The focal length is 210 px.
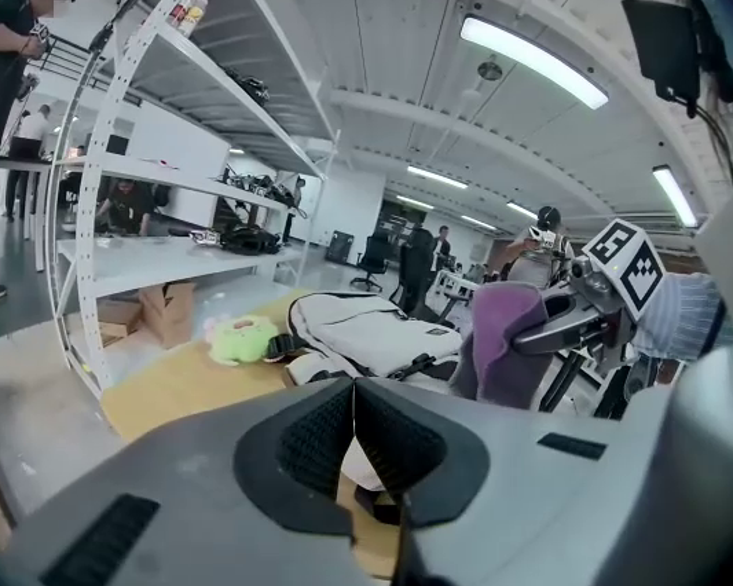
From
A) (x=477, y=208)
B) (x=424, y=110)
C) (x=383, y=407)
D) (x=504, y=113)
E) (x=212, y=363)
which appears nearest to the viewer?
(x=383, y=407)

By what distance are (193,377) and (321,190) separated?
2172 millimetres

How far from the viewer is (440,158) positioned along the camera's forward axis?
135.77 inches

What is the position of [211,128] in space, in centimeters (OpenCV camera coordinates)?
(-104.2, -111.1, 94.4)

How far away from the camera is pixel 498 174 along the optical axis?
10.397ft

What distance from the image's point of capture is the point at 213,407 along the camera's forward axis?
0.20 m

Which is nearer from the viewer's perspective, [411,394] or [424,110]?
[411,394]

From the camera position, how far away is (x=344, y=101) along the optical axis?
217.3 cm

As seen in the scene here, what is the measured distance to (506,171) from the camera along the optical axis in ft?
9.66

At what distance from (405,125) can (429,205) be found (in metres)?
2.30

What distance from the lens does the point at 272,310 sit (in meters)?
0.48

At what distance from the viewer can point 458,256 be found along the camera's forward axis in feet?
16.02

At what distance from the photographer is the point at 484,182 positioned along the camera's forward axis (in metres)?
3.72

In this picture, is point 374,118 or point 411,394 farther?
point 374,118

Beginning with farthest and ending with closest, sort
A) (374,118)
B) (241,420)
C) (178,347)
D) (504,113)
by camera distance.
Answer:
1. (374,118)
2. (504,113)
3. (178,347)
4. (241,420)

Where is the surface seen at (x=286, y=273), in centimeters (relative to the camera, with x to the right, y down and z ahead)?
(-105.6, -25.9, 263.0)

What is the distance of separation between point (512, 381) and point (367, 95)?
132.35 inches

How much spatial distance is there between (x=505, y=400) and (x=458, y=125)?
320.8 centimetres

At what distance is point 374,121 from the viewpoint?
9.195ft

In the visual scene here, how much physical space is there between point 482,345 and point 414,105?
321.9 centimetres

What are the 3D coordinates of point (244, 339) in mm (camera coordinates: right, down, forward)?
(-188, 74, 290)

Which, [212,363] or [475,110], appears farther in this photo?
[475,110]

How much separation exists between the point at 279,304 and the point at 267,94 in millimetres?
1027
